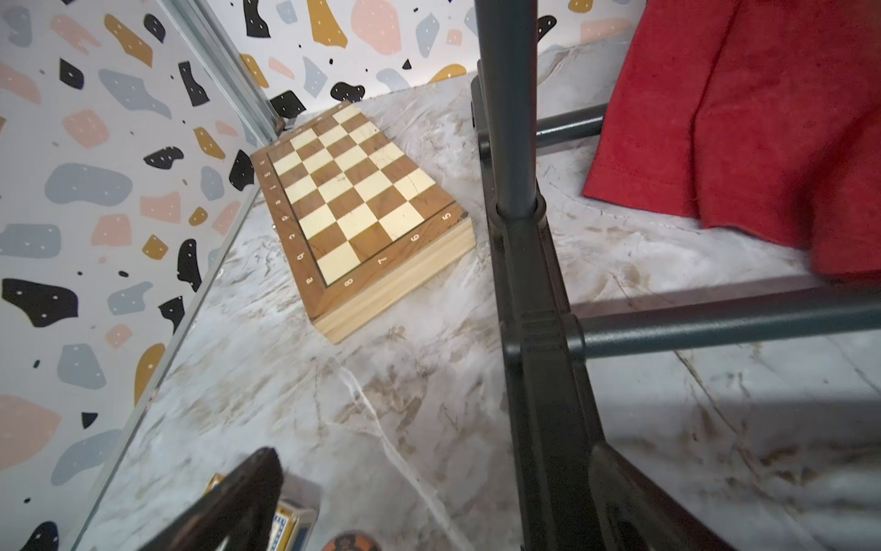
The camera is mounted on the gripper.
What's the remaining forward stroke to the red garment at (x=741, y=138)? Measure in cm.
14.7 centimetres

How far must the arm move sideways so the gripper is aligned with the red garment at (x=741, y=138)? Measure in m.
0.190 metres right

